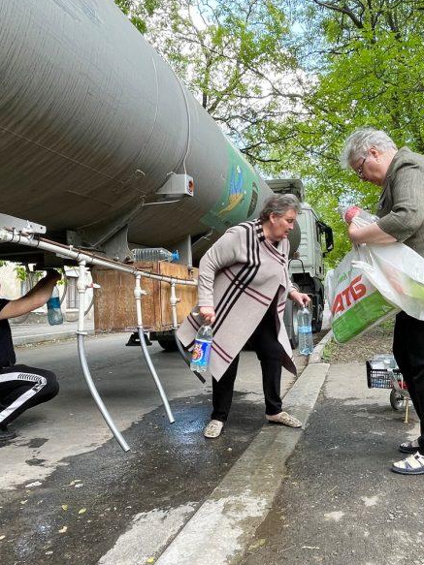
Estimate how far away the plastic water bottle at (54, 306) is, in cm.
357.6
